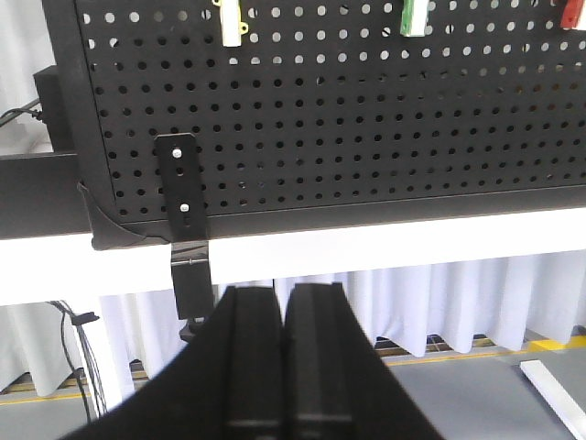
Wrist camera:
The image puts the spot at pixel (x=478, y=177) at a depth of 0.388 m.
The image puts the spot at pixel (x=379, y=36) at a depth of 0.329 m.
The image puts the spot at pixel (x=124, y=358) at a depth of 0.753 m.
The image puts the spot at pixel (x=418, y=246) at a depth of 0.385 m.
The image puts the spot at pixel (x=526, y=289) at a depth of 1.224 m.
